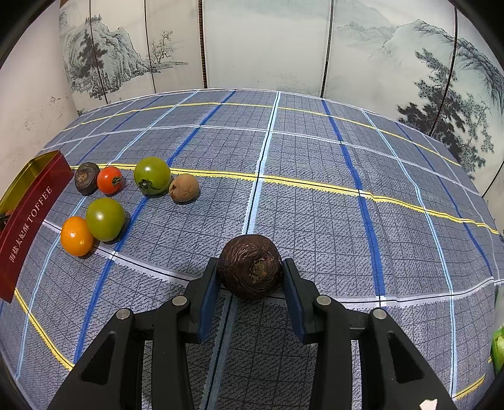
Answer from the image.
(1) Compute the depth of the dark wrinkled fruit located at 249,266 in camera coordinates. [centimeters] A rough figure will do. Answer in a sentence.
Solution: The camera sees the dark wrinkled fruit located at 249,266 at a depth of 10 centimeters.
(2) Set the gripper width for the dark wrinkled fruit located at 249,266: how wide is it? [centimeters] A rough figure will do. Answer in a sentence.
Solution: The breadth of the dark wrinkled fruit located at 249,266 is about 4 centimeters.
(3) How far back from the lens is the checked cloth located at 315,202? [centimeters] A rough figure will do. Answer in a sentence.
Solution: In this image, the depth of the checked cloth located at 315,202 is roughly 17 centimeters.
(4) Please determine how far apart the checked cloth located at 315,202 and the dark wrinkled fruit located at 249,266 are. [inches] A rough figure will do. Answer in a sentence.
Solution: The Euclidean distance from the checked cloth located at 315,202 to the dark wrinkled fruit located at 249,266 measures 4 inches.
